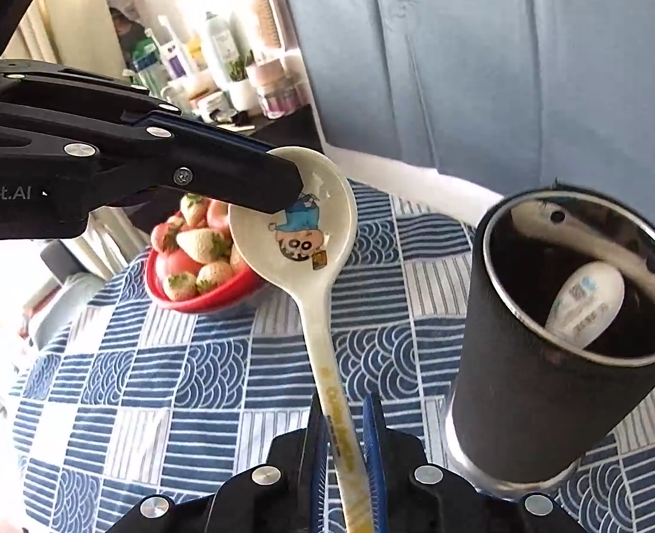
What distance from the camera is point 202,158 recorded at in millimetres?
92

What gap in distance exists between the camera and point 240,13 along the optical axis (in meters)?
0.530

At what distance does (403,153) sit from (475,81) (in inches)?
6.84

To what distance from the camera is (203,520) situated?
0.205 ft

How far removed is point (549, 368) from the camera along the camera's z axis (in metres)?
0.100

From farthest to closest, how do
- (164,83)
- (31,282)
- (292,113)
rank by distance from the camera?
(31,282) → (164,83) → (292,113)

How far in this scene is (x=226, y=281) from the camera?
30.3 cm

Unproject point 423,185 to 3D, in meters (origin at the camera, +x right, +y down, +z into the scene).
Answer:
(0.130, -0.113, 0.482)

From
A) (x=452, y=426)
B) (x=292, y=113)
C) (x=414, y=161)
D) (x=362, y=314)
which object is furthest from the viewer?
(x=292, y=113)

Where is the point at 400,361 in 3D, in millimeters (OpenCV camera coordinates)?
(58, 75, 281)

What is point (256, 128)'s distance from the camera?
56.3 cm

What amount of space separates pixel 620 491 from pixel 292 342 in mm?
301

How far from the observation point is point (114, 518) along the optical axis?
220 millimetres

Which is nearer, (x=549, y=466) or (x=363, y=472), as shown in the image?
(x=363, y=472)

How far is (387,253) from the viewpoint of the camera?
1.239ft

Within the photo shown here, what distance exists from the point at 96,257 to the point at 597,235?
1.170 metres

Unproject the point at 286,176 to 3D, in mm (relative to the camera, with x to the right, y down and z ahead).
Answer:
(-13, -28, 111)

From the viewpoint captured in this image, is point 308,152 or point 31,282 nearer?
point 308,152

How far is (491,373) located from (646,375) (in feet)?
0.219

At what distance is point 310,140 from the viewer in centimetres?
61.7

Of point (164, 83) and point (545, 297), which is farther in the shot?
point (164, 83)

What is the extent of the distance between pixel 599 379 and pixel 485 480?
0.147m

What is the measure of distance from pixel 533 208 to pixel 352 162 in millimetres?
459
